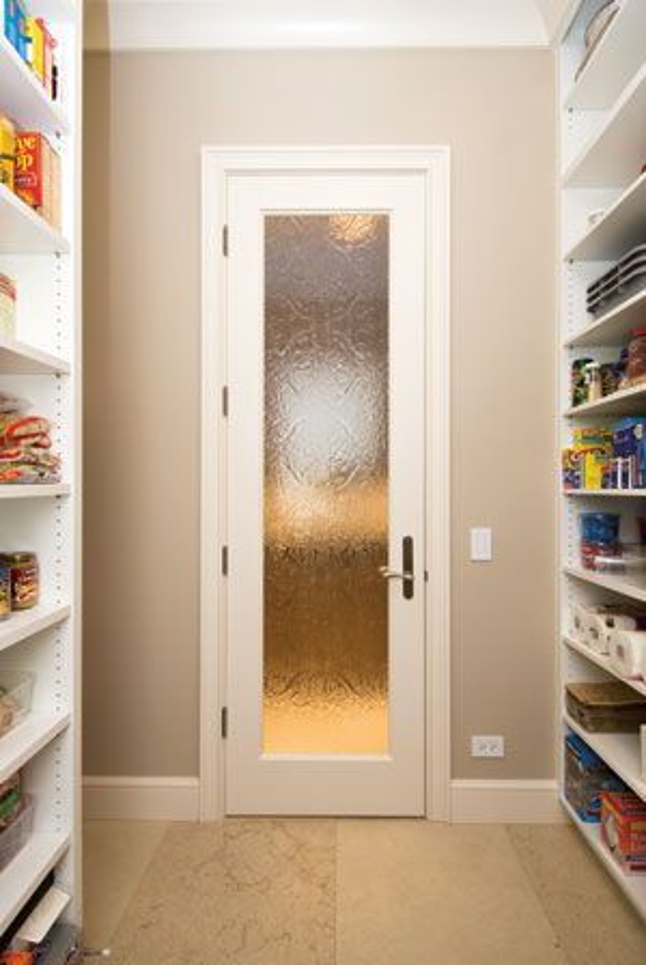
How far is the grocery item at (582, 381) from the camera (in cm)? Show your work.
Opposite edges: (583, 357), (575, 406)
Physical size ≈ 17.7 cm
Apparent size = √((583 − 575)² + (406 − 357)²) = 50 px
Focal length ≈ 610 px
Depth = focal length × physical size / apparent size = 610 × 17.7 / 50 = 215.9 cm
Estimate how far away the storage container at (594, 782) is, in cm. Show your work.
Opposite edges: (568, 731), (624, 790)
Physical size ≈ 27.7 cm
Apparent size = √((624 − 568)² + (790 − 731)²) = 81 px
Depth = focal length × physical size / apparent size = 610 × 27.7 / 81 = 208.6 cm
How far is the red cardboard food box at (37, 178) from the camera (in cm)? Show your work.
Opposite edges: (41, 133), (41, 217)
Physical size ≈ 20.4 cm
Apparent size = 217 − 133 = 84 px
Depth = focal length × physical size / apparent size = 610 × 20.4 / 84 = 148.1 cm
